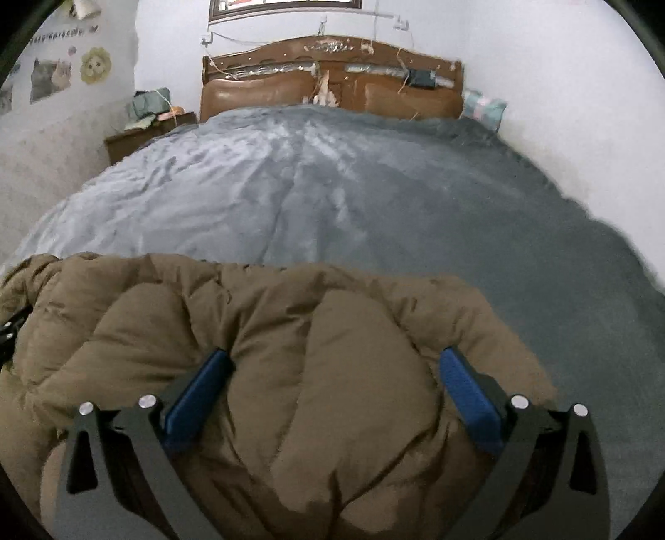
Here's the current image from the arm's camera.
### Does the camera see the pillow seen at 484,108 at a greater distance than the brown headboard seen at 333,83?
no

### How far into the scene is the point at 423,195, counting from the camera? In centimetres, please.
46.5

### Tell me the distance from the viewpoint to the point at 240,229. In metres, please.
0.339

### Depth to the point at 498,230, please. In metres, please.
0.377

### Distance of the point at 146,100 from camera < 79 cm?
no

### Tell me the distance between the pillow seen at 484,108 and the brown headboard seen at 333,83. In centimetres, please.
92.4

